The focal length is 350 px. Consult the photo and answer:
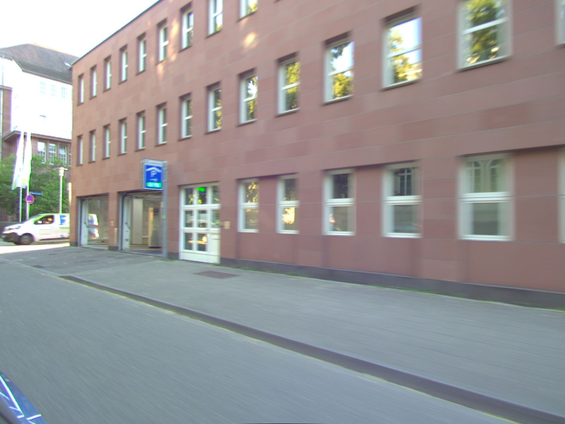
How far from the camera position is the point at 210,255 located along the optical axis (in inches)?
439

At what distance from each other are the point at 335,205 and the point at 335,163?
941 mm

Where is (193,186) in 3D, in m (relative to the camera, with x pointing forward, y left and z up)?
(11.79, 2.97, 0.83)

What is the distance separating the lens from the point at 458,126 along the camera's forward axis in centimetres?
636

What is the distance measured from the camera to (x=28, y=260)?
13.5 m

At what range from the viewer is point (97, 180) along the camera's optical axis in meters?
16.2

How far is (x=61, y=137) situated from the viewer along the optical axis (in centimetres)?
3683

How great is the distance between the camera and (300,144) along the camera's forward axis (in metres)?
8.72

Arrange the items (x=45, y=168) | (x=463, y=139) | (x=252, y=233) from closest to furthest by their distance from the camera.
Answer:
(x=463, y=139) → (x=252, y=233) → (x=45, y=168)

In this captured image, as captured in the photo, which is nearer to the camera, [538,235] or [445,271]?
[538,235]

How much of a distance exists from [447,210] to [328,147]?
2.97 metres

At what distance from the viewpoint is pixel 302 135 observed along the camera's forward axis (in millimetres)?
8706

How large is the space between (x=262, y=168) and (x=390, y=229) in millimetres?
3838

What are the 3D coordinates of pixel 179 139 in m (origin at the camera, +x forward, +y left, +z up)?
(12.10, 3.53, 2.42)

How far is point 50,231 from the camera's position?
70.6ft

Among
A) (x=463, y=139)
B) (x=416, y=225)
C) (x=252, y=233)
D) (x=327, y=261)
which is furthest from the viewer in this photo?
(x=252, y=233)

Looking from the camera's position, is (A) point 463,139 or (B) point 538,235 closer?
(B) point 538,235

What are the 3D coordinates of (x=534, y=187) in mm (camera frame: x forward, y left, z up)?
(5706, -4108, 396)

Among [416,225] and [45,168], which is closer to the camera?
[416,225]

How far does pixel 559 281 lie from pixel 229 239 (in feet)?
25.0

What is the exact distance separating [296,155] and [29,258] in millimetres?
12170

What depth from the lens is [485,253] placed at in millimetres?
6175

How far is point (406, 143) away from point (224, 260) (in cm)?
607
